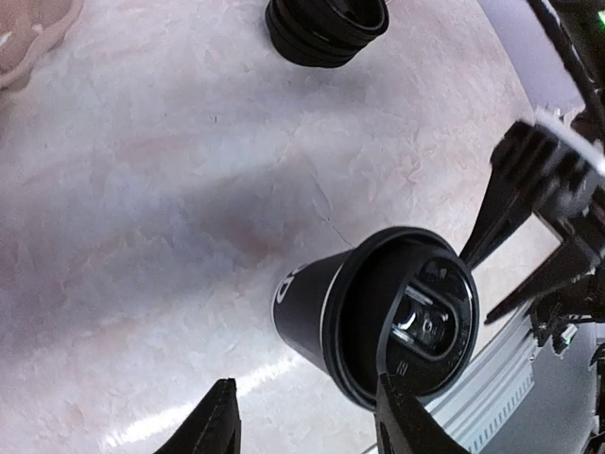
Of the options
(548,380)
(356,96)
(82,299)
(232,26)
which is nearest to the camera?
(82,299)

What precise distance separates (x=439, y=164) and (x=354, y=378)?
269mm

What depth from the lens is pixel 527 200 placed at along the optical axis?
16.7cm

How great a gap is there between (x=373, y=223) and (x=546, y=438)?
0.526 metres

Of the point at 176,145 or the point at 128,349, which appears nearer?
the point at 128,349

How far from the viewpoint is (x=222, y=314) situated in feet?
0.704

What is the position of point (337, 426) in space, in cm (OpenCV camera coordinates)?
(2.8, 16.1, 23.7)

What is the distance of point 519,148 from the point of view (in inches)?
6.40

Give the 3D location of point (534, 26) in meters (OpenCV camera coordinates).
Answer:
(0.438, -0.381, 0.444)

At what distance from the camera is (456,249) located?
31.9cm

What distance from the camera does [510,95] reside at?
1.448ft

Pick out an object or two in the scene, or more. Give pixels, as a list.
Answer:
- black cup [307,301]

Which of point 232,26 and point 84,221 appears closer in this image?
point 84,221

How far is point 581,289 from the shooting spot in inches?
14.22

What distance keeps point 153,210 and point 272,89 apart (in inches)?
5.29

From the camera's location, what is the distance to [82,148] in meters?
0.187

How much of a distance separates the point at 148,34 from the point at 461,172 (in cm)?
33.8

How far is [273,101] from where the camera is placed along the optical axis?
25.3cm
